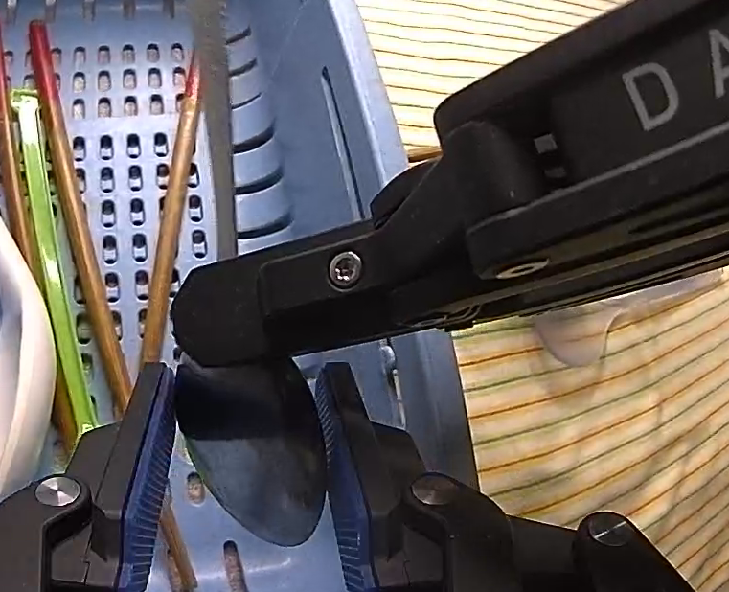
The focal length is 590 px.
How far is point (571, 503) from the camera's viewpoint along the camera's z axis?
19.5 centimetres

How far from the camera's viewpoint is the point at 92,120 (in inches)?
7.78

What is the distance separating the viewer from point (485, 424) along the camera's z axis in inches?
7.59

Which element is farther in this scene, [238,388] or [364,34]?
[364,34]

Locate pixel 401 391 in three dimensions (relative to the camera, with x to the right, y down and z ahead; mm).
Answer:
(9, 23, 140)

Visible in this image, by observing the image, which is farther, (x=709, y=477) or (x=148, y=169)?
(x=709, y=477)

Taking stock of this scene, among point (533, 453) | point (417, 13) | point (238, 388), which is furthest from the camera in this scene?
point (417, 13)

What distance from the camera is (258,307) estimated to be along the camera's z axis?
0.09 metres

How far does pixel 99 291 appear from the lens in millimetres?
176

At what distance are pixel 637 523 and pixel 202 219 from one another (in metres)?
0.20

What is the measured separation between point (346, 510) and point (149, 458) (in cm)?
3.2

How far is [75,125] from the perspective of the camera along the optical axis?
7.66 inches

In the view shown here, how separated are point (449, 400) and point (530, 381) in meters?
0.08

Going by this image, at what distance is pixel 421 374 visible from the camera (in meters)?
0.13

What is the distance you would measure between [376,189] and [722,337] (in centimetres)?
22.7

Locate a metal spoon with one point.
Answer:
(204, 49)

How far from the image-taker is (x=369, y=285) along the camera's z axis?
7.9cm

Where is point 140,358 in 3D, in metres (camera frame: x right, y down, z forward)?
(-0.071, 0.021, 0.179)
